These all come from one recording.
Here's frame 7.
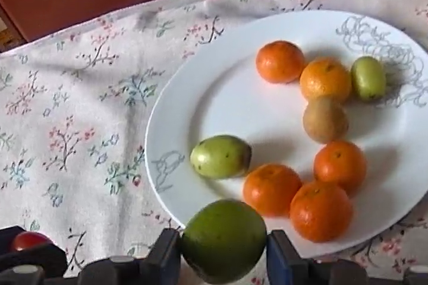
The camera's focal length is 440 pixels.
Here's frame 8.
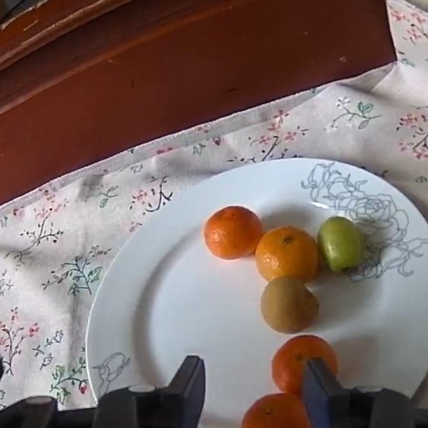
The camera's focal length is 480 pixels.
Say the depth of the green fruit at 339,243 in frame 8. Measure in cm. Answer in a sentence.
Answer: Measured from the camera, the green fruit at 339,243 in frame 8 is 24.2 cm away.
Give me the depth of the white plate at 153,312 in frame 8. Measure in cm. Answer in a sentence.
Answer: Along the camera's viewing axis, the white plate at 153,312 in frame 8 is 28.1 cm out.
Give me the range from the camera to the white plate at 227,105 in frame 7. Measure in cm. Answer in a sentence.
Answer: The white plate at 227,105 in frame 7 sits 31.8 cm from the camera.
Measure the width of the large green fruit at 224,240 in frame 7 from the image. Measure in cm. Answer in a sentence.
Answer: The span of the large green fruit at 224,240 in frame 7 from edge to edge is 2.7 cm.
